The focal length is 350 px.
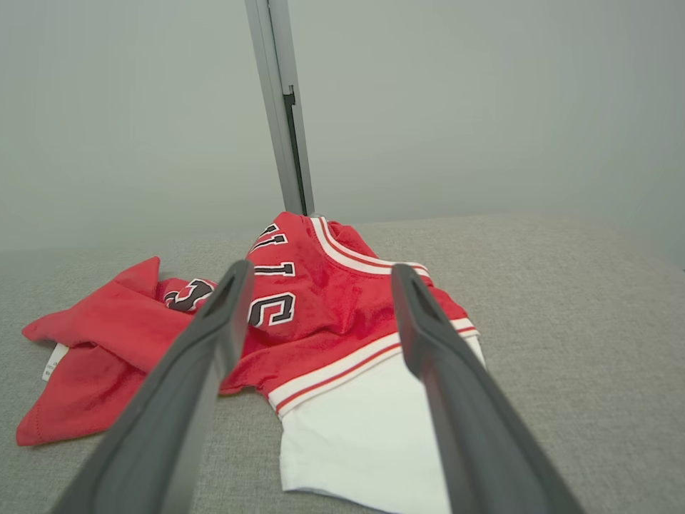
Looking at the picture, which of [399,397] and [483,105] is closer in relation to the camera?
[399,397]

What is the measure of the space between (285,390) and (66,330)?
0.17m

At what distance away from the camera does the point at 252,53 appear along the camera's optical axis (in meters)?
0.59

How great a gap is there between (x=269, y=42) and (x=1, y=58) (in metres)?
0.52

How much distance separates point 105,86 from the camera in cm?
62.3

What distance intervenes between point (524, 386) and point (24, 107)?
0.95 meters

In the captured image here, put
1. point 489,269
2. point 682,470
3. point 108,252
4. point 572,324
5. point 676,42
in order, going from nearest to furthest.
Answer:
point 682,470, point 572,324, point 489,269, point 108,252, point 676,42

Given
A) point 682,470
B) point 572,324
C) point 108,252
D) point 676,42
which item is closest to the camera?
point 682,470

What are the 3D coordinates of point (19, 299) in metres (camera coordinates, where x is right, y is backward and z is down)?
(-0.360, -0.363, 0.048)

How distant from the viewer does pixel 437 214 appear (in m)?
0.74

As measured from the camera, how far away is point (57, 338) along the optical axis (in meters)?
0.26

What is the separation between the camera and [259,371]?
0.24 meters

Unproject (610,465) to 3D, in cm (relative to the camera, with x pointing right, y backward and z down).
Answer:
(14.8, -19.3, 11.6)

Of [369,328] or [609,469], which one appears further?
[369,328]

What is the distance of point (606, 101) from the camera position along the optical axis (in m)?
0.61

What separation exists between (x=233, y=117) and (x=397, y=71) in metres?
0.31

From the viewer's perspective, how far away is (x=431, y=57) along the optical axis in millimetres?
584

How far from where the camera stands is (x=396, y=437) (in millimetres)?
210

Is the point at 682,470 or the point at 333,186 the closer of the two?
the point at 682,470

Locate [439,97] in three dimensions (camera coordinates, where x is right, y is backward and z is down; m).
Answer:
(0.171, -0.618, -0.282)

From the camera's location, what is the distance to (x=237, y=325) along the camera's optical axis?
0.284ft

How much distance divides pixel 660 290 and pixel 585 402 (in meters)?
0.17

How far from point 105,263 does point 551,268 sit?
1.658ft
